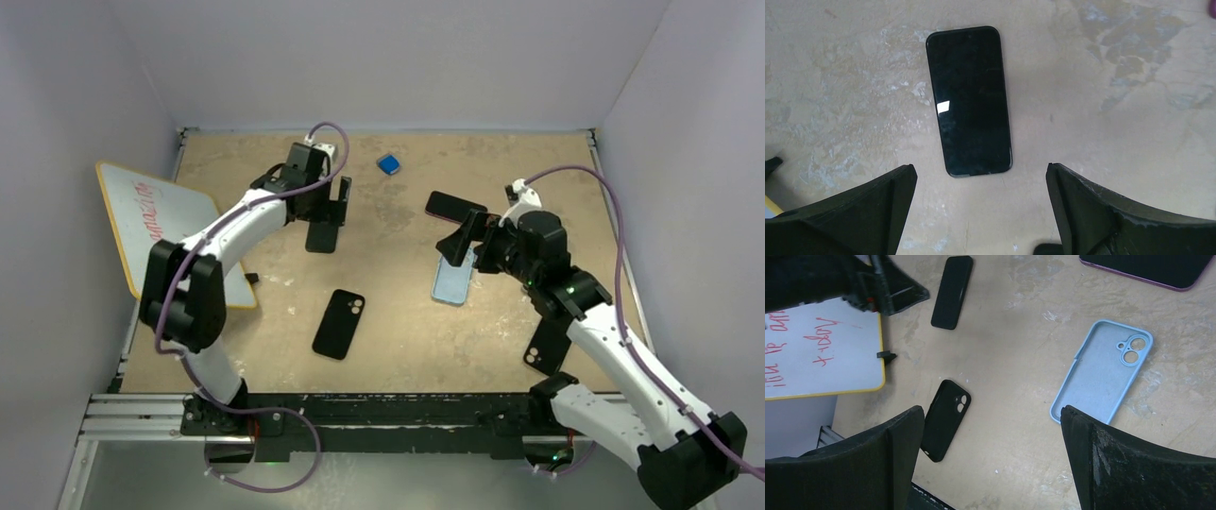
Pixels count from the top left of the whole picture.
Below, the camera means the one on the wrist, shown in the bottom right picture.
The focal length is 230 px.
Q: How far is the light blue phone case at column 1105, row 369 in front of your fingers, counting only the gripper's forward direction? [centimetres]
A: Approximately 12.3 cm.
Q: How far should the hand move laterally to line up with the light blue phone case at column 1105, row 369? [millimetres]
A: Right: 146 mm.
